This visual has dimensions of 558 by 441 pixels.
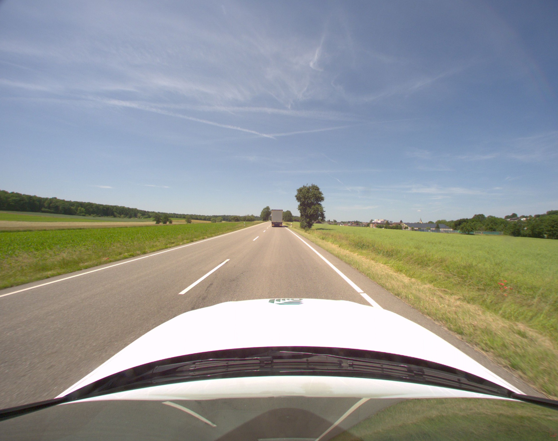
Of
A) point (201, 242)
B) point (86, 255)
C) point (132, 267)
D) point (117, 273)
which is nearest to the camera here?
point (117, 273)

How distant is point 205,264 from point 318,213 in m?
37.2

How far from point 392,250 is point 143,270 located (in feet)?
42.9

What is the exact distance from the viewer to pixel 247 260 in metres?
8.08

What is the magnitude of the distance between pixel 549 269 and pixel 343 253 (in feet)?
24.8

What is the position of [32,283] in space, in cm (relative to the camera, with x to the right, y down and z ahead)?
(-644, 164, 538)

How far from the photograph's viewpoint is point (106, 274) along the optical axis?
6333 millimetres

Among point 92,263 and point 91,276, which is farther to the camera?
point 92,263

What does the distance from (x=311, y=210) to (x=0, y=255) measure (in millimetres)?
37049

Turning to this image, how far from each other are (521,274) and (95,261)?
1508 centimetres

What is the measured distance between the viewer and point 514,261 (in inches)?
399

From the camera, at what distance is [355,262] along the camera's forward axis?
23.9 feet

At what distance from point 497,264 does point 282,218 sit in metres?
38.9

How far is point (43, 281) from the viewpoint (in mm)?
5534

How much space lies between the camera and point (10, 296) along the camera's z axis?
4.50 meters

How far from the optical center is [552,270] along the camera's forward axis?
295 inches

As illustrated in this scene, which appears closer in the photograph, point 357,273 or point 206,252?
point 357,273

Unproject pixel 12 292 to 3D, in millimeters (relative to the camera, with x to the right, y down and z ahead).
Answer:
(-6129, 1636, 4734)

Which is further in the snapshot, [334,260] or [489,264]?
[489,264]

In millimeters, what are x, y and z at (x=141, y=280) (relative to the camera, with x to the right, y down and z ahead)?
(-3756, 1607, 5567)

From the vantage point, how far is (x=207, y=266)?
23.6 ft

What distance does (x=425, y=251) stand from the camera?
13.1 meters

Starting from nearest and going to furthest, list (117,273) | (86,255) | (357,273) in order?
(357,273), (117,273), (86,255)
